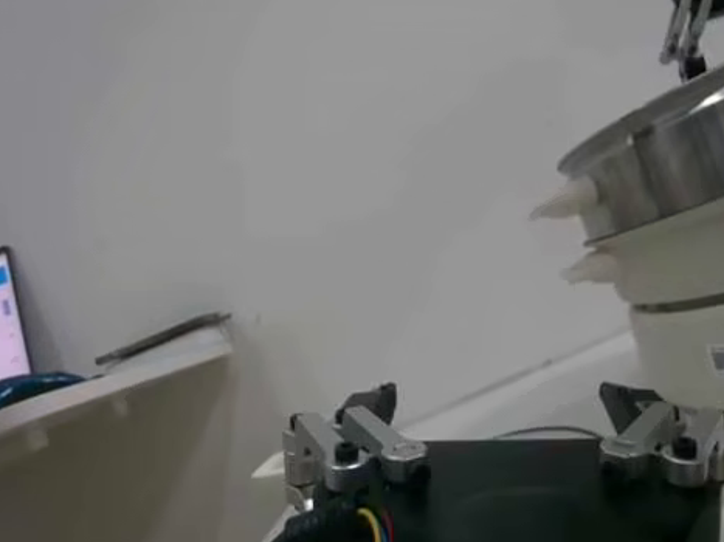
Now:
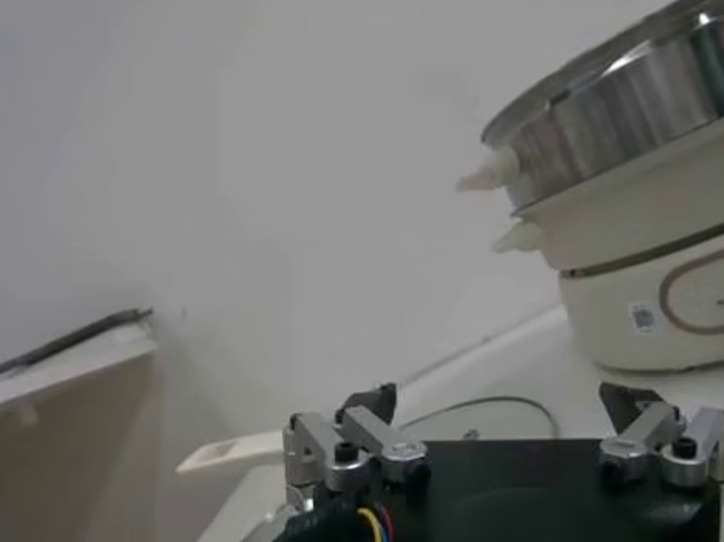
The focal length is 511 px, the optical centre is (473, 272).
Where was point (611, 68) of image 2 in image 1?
[700, 106]
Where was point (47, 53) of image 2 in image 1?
[157, 77]
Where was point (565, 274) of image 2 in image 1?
[637, 308]
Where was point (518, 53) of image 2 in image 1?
[593, 79]
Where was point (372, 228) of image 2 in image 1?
[440, 247]
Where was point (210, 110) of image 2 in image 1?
[294, 130]
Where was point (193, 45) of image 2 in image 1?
[283, 69]
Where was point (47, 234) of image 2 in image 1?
[145, 241]
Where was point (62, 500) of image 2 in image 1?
[142, 488]
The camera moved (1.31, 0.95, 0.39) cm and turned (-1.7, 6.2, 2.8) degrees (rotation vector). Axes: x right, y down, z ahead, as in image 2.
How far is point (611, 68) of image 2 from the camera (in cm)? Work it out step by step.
In image 1: (700, 106)
Lens distortion: small
Corrected for the turn = (700, 106) rotated by (1.7, -6.2, -2.8) degrees = (630, 87)
Shift in x = 630 − 611 = 19 px
Pixels from centre = 630 − 473 = 157 px
Depth = (focal length × move right − pixels from centre × move ahead) / shift = (511 × 1.31 − 157 × 0.39) / 19 = (669.41 − 61.23) / 19 = 608.18 / 19 = 32.0 cm
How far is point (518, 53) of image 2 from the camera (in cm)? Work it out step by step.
In image 1: (593, 79)
Lens distortion: small
Corrected for the turn = (593, 79) rotated by (1.7, -6.2, -2.8) degrees = (527, 61)
Shift in x = 527 − 518 = 9 px, too small to triangulate
Depth ≈ 72.5 cm
